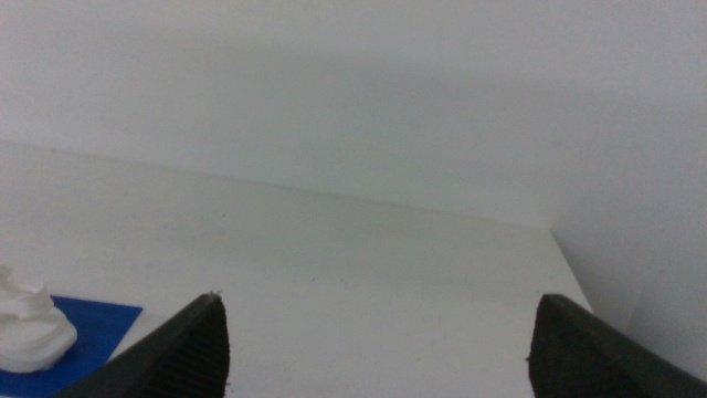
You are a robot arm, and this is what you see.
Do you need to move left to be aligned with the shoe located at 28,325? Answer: Yes
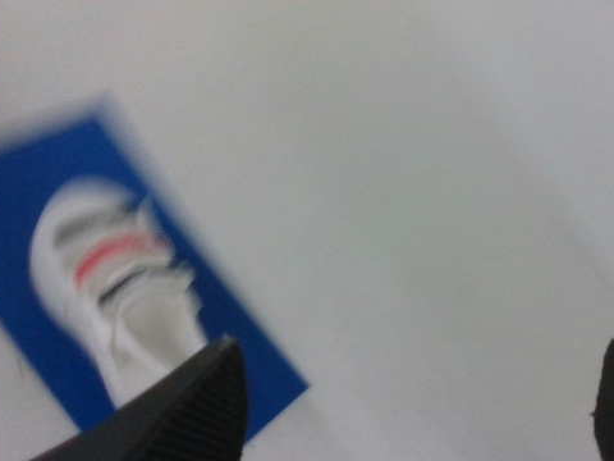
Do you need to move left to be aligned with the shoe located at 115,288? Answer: Yes
